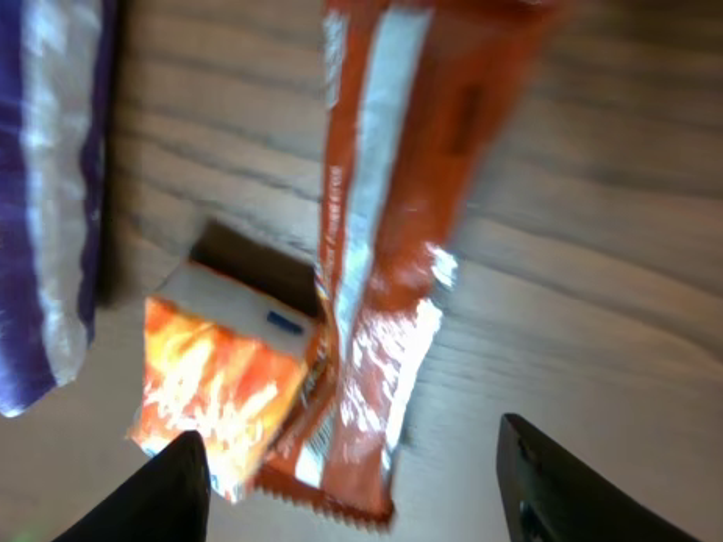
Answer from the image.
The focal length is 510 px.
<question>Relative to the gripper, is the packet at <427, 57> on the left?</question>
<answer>Nope.</answer>
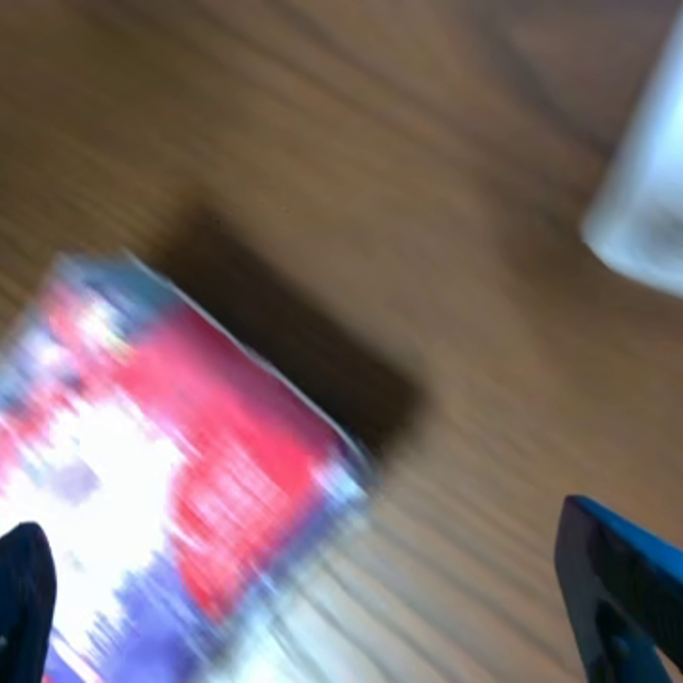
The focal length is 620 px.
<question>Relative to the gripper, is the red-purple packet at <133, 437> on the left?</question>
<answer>Yep.</answer>
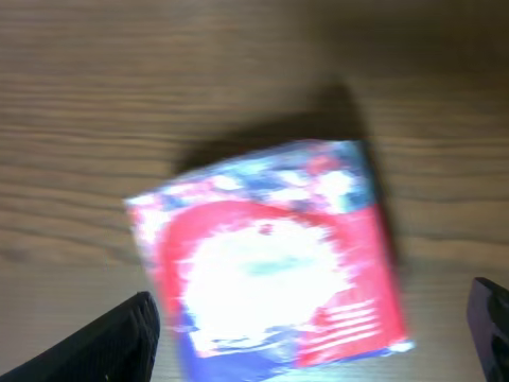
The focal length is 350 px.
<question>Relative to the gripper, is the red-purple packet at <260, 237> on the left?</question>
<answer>Yep.</answer>
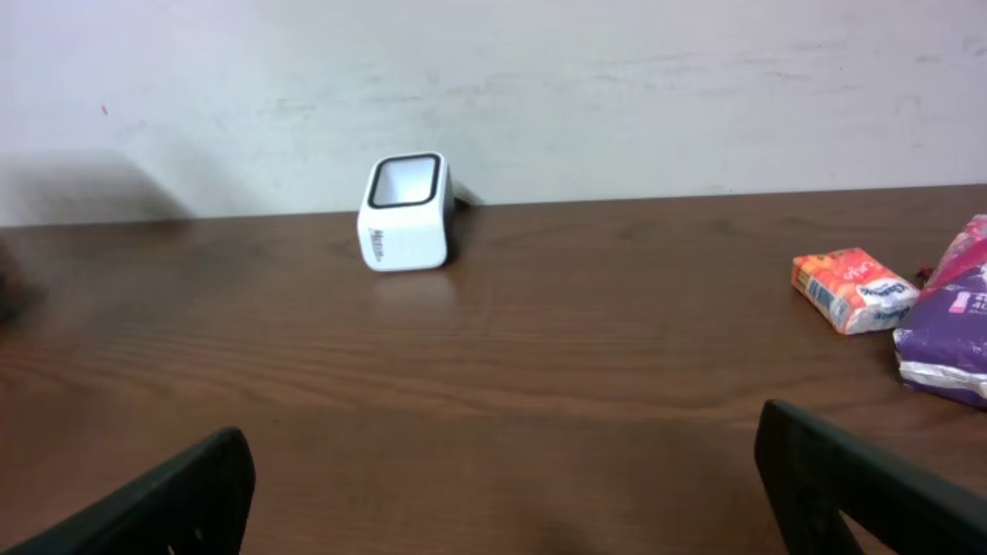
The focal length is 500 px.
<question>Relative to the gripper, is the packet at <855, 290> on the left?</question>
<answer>Nope.</answer>
